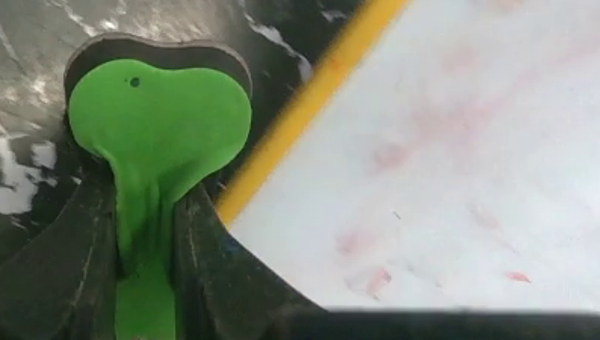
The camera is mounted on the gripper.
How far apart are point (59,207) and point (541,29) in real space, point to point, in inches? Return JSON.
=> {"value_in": 5.1}
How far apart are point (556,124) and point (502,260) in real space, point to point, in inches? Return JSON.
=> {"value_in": 1.6}
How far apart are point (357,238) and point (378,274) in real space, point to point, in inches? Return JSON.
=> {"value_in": 0.5}
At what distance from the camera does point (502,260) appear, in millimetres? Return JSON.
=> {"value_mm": 177}
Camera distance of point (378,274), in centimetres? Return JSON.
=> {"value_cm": 18.0}
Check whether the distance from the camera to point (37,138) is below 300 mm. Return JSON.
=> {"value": true}
